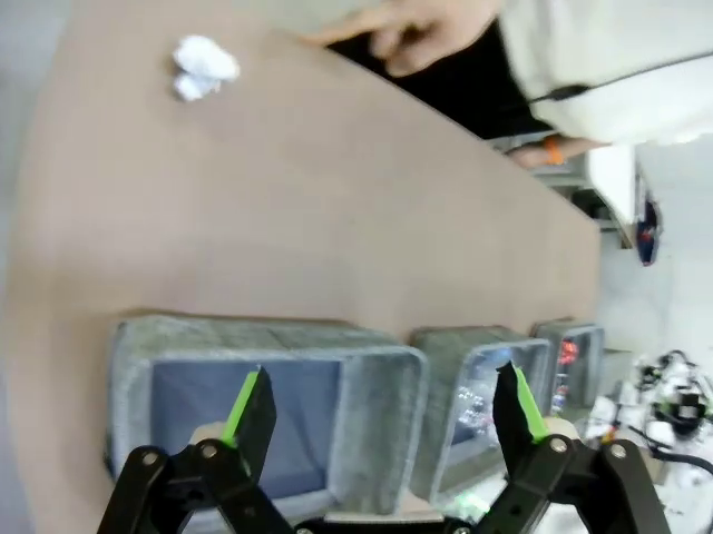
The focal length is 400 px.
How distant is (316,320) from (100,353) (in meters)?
0.213

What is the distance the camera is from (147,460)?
0.095 m

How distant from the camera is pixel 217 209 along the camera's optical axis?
331 millimetres

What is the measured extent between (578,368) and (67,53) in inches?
42.78

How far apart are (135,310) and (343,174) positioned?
246 mm

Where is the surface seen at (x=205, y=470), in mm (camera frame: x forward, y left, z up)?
(97, 43, -54)

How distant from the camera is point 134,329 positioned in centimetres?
26.5

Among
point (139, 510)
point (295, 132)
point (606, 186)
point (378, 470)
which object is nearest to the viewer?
point (139, 510)

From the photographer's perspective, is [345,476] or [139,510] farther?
[345,476]

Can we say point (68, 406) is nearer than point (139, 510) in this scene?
No

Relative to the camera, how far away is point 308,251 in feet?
1.294

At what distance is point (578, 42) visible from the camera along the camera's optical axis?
16.25 inches

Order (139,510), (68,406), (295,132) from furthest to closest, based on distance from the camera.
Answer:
(295,132) > (68,406) > (139,510)

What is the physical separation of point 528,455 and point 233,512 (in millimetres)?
81

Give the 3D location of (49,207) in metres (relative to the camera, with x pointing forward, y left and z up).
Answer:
(0.237, 0.233, 0.050)

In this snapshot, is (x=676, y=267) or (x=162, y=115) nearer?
(x=162, y=115)

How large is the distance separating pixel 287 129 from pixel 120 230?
0.181 metres

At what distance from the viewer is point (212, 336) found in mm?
279

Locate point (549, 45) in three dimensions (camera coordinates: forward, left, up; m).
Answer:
(0.439, -0.255, 0.308)

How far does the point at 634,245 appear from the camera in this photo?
2133 millimetres

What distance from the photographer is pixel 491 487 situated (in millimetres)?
915

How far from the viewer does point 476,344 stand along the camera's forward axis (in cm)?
46.9

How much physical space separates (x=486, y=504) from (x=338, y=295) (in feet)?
2.638
